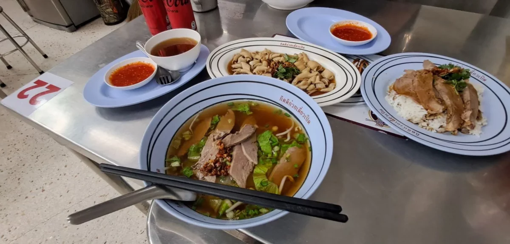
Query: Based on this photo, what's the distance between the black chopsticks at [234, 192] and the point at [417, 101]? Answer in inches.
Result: Somewhere around 11.5 in.
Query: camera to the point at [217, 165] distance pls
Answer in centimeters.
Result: 38.5 cm.
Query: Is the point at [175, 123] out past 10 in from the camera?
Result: Yes.
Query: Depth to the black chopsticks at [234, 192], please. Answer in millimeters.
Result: That's 295 mm.
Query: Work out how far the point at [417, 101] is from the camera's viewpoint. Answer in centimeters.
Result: 42.5 cm from the camera.
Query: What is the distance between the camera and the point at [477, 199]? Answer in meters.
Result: Depth: 0.364 m.
